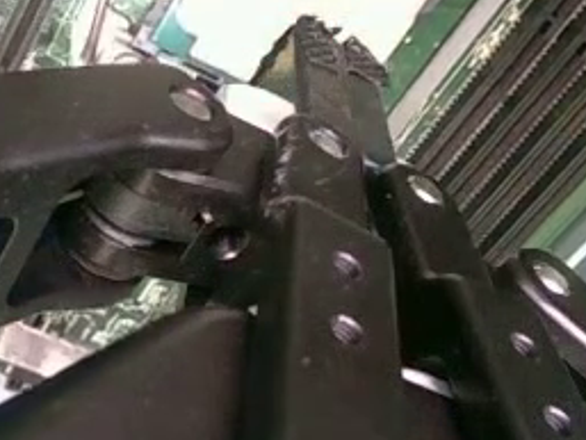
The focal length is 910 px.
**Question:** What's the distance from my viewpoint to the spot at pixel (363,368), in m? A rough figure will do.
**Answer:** ~0.08 meters

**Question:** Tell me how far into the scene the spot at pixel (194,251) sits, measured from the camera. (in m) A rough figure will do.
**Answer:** ~0.11 meters

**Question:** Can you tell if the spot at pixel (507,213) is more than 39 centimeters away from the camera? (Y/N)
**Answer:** N

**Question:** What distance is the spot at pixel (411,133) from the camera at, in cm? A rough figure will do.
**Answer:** ~21 centimeters

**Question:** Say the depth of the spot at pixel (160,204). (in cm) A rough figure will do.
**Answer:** ~11 centimeters

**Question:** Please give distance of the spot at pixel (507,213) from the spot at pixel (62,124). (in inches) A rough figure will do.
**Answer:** ~6 inches

